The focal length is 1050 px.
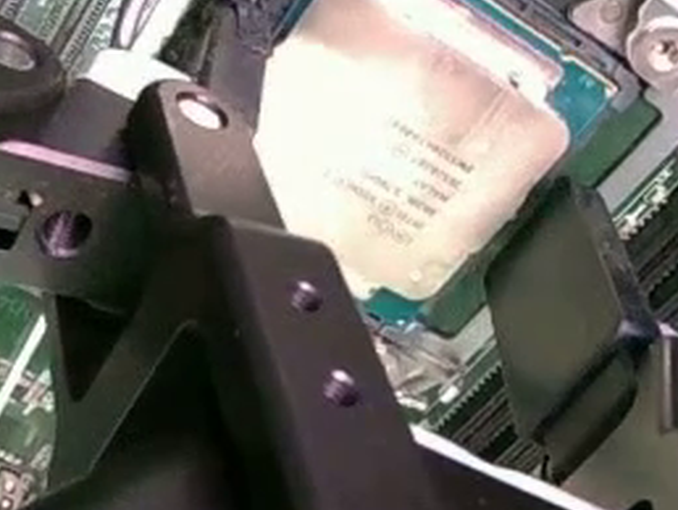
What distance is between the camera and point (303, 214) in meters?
0.158

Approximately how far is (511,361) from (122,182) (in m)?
0.065

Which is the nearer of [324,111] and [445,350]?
[324,111]

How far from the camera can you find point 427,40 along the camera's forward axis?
14.3 cm

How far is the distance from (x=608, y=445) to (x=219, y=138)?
55mm

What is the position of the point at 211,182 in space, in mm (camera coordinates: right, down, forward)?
(-12, -7, 101)

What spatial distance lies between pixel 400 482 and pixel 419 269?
9.0 cm

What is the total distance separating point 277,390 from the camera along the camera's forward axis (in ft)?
0.252

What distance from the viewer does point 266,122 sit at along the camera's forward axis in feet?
0.489

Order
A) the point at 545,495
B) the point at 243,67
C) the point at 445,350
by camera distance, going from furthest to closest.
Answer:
1. the point at 445,350
2. the point at 243,67
3. the point at 545,495

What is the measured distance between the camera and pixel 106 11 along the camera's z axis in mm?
147

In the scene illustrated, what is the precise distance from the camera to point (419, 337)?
178 millimetres

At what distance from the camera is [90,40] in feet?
0.489

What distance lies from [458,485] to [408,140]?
7.2cm

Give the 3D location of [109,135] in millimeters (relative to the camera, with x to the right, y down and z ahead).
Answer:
(-25, -13, 111)

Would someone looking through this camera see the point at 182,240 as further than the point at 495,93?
No

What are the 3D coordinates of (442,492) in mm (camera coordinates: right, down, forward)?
(9, 20, 87)

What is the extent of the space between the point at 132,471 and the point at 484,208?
0.093 metres

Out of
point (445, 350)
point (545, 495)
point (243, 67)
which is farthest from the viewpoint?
point (445, 350)

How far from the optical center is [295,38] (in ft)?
0.467

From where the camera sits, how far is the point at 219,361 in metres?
0.084

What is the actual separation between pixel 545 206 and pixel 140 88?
65mm
